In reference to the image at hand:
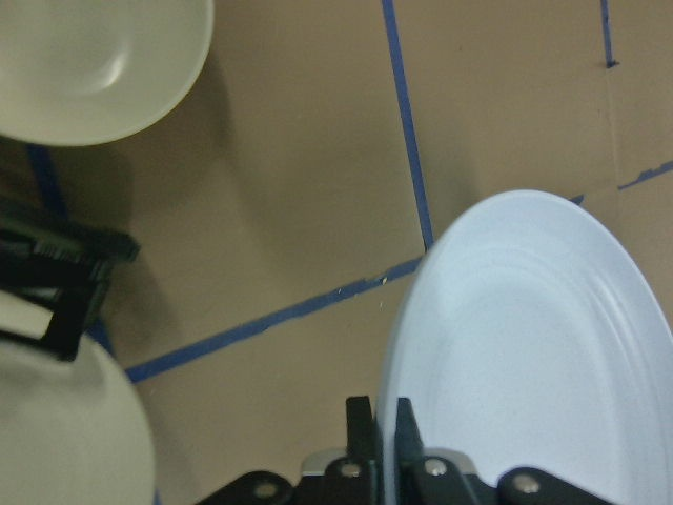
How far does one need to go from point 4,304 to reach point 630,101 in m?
0.549

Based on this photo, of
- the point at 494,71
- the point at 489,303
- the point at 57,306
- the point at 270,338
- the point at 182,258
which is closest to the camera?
the point at 489,303

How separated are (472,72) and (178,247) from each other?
0.268 meters

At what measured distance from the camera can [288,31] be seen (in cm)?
32.0

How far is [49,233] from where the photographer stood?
215 millimetres

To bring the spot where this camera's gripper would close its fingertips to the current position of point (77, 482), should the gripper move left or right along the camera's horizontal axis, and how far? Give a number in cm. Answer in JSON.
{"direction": "left", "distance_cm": 13.7}

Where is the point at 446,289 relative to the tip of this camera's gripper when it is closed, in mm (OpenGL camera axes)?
(28, 44, -25)

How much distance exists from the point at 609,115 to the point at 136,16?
429mm

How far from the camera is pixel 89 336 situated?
0.281m

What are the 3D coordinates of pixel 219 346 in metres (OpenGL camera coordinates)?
(-0.078, -0.060, -0.317)

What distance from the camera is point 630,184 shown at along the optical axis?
1.637 feet

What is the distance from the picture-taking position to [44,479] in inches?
8.79

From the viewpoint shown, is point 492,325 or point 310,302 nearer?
point 492,325

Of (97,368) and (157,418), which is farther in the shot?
(157,418)

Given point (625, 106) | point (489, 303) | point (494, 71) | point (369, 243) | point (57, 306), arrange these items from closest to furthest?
point (489, 303)
point (57, 306)
point (369, 243)
point (494, 71)
point (625, 106)

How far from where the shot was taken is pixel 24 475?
220 millimetres

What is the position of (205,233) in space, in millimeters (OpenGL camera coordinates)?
(-84, 13, -306)

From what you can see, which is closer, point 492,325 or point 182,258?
point 492,325

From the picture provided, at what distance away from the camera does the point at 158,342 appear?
299 millimetres

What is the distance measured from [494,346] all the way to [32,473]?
214 mm

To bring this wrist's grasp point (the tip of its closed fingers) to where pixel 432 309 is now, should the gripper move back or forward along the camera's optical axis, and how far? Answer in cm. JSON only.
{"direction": "forward", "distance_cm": 2.2}

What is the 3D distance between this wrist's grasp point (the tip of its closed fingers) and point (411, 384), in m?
0.024

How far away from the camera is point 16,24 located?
0.799ft

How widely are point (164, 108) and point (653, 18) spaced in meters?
0.510

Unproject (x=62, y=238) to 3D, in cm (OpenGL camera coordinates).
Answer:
(-12.4, 0.7, -21.8)

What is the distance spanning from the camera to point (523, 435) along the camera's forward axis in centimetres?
19.7

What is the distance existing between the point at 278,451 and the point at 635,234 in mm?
422
